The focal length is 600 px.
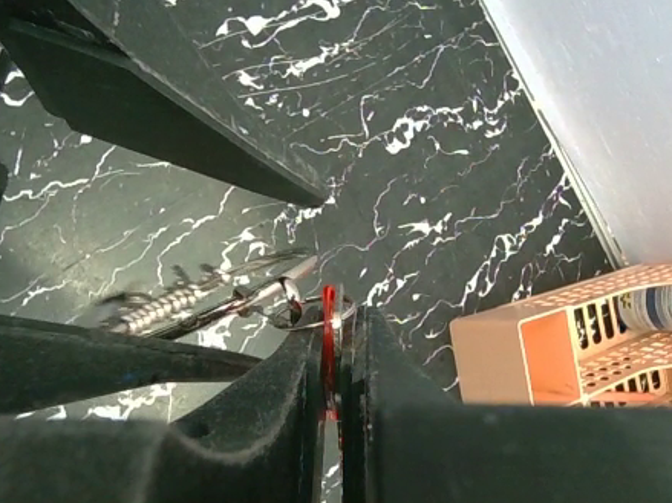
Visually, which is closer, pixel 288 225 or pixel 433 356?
pixel 288 225

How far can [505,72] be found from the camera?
2.060 feet

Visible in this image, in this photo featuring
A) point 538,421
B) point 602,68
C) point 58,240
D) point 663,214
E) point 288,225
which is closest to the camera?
point 538,421

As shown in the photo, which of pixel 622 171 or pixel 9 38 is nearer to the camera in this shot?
pixel 9 38

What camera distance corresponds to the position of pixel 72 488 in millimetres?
36

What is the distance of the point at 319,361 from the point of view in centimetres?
11.4

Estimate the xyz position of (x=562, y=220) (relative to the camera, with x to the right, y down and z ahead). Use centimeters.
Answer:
(25.0, -3.4, 64.9)

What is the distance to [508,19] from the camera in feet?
2.070

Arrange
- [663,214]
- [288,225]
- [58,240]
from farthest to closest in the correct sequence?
[663,214] > [288,225] > [58,240]

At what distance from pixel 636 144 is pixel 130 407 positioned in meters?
0.548

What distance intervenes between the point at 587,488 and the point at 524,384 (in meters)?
0.479

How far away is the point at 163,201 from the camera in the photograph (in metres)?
0.439

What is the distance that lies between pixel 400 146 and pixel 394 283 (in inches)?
4.98

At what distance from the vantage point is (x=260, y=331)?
1.529ft

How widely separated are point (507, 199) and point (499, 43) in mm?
168

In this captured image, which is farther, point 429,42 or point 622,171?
point 622,171

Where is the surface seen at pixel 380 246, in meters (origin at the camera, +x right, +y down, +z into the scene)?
(0.040, -0.004, 0.528)

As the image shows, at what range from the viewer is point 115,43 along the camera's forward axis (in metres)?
0.111

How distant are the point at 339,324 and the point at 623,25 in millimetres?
566

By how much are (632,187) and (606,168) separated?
1.37 inches

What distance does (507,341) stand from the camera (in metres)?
0.495

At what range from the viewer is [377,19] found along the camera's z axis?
0.549 m

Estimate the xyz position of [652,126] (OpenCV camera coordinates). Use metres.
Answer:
(0.327, -0.129, 0.598)
